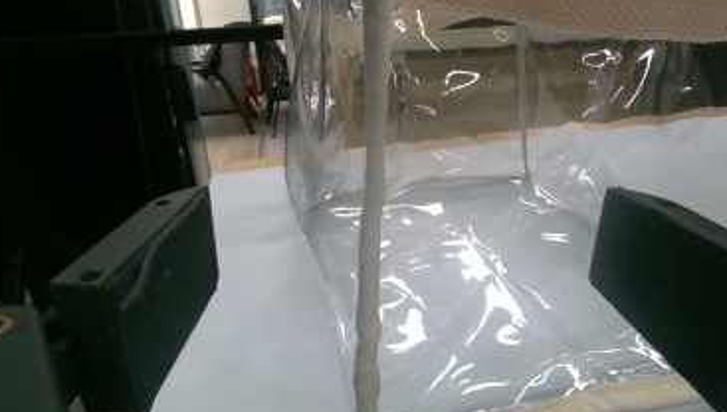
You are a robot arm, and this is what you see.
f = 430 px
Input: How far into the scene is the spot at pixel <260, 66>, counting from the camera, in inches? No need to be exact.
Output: approximately 89 in
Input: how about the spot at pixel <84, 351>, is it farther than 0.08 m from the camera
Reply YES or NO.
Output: NO
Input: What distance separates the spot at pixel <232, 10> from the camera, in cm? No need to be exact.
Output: approximately 227 cm
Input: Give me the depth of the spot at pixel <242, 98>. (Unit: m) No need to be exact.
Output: approximately 2.16 m
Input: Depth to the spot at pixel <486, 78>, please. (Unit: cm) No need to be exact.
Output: approximately 43 cm
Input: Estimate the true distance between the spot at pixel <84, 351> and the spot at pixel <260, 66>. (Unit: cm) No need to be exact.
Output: approximately 238 cm
